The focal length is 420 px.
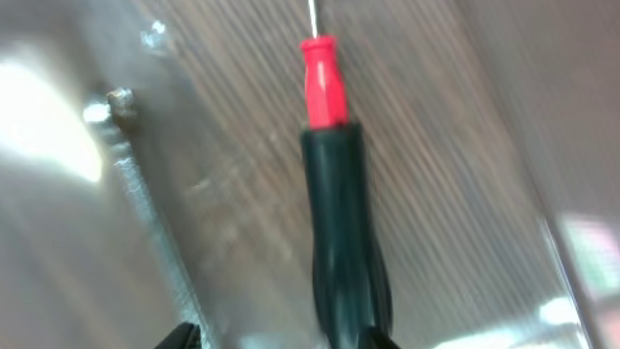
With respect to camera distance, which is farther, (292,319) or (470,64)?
(292,319)

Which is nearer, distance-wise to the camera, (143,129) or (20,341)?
(143,129)

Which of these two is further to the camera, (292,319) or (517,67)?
(292,319)

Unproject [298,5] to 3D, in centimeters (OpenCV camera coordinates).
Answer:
(-0.3, -4.9, 12.5)

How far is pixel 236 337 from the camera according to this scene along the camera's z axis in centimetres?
15.1

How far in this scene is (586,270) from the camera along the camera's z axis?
0.140 metres

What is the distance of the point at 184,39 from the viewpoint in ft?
0.421

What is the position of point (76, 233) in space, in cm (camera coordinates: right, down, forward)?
(-8.4, 2.1, 14.4)

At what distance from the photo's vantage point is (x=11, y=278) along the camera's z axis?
0.149m

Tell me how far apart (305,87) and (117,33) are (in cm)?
6.1

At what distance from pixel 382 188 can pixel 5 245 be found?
137 millimetres

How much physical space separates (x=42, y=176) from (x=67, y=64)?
4.0 cm

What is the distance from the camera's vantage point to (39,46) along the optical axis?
0.427ft

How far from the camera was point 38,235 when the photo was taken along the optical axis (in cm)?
14.5

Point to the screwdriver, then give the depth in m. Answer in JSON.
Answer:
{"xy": [336, 205], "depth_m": 0.123}

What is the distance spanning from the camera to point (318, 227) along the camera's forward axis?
5.00 inches

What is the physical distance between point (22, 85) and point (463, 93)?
0.459ft

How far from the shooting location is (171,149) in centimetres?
13.6
